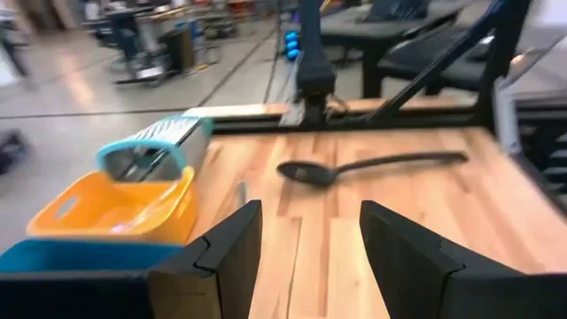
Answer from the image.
Along the gripper's pointing direction, would the black ladle lie beyond a 200 millimetres advance? Answer yes or no.
yes
